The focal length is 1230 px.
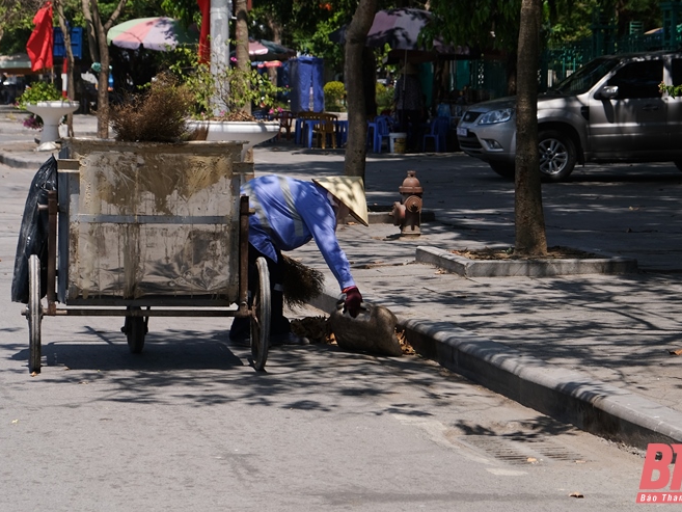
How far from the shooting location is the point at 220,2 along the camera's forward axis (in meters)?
15.0

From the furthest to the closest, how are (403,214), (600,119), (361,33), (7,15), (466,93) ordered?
(7,15) → (466,93) → (600,119) → (361,33) → (403,214)

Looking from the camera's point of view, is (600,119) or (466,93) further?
(466,93)

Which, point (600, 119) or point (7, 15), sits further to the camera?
point (7, 15)

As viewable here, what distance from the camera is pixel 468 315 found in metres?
8.72

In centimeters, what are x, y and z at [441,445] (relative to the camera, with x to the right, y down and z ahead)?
(48, 90, 583)

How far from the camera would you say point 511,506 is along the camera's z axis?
4.84m

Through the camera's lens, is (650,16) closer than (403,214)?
No

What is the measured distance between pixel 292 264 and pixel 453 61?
25.8 m

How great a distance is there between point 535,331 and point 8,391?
3.42 meters

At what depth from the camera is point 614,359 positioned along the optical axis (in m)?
7.26

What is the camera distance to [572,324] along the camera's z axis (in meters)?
8.36

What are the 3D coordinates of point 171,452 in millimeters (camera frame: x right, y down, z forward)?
(-764, 886, 5537)

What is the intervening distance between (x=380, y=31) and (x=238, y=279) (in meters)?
19.1

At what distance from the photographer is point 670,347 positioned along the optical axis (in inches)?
299

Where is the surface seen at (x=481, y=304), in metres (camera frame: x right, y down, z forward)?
(1.05, 0.36, 9.15)

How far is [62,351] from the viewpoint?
7873 millimetres

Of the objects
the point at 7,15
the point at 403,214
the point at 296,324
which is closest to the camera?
the point at 296,324

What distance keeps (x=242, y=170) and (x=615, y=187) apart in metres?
12.9

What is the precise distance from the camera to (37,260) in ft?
23.0

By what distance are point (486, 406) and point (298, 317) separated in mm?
3019

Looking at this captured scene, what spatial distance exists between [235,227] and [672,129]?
13.5m

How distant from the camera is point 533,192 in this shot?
1069 cm
